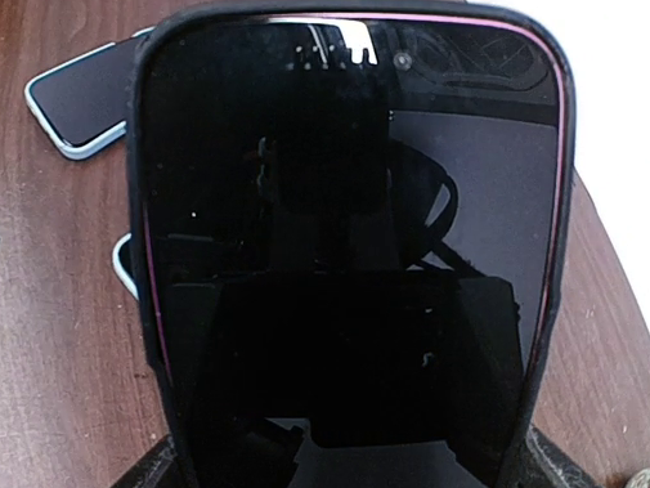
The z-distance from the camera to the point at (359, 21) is 5.9 centimetres.
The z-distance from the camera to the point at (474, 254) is 6.8 centimetres.
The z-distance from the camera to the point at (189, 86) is 6.1 centimetres.
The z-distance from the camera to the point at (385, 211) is 6.7 centimetres.
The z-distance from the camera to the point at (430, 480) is 8.1 centimetres.
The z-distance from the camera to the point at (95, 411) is 19.3 centimetres.
